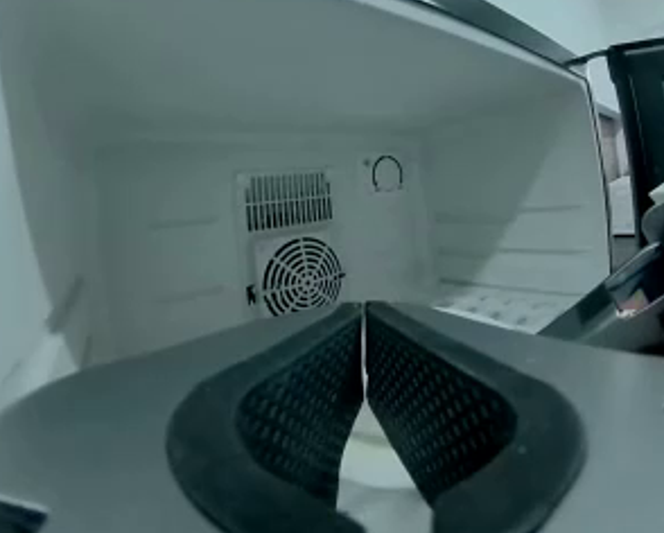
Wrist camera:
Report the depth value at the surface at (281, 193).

About 30.3 centimeters.

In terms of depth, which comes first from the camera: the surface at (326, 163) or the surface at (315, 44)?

I'd say the surface at (315, 44).

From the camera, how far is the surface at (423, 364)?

Looks like 8.4 centimeters.

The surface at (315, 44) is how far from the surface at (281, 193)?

I'd say 18.8 centimeters.

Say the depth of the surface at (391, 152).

Estimated at 36.4 centimeters.

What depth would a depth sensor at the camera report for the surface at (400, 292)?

39.5 centimeters.

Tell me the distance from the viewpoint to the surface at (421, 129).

Maybe 35.4 centimeters.

